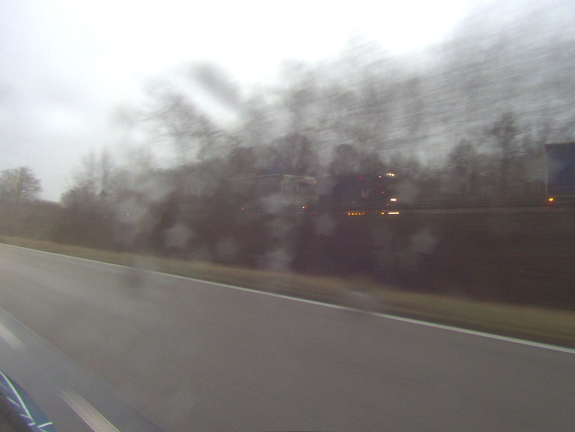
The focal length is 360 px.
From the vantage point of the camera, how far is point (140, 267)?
1125 centimetres

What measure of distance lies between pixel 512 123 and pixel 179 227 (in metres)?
14.7

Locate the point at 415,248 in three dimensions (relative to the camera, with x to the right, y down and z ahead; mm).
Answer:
(3757, 933, 10394)

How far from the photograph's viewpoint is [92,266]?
39.4 ft

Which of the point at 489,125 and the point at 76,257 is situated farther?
the point at 76,257

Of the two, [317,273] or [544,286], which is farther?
[317,273]

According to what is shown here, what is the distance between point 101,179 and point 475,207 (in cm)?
2834

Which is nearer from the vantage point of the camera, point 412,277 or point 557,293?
point 557,293

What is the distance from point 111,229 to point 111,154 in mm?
7532

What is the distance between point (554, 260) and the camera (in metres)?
7.85

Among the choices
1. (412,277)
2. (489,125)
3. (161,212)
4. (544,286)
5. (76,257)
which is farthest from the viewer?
(161,212)

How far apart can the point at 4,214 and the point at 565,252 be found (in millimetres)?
64156

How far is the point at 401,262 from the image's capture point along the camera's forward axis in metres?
9.95

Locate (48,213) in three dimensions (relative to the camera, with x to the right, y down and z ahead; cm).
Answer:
(-2519, -28, 3883)

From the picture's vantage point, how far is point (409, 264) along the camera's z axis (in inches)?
387

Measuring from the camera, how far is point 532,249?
7971mm

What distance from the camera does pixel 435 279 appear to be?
30.8 feet

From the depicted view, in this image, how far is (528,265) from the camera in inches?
314

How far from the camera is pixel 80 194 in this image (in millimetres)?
30321

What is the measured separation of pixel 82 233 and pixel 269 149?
21261mm

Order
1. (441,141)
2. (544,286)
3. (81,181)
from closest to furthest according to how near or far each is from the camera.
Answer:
(544,286), (441,141), (81,181)

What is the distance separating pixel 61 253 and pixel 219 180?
800 centimetres

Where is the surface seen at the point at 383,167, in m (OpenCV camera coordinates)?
(3.02, -1.46, 11.13)
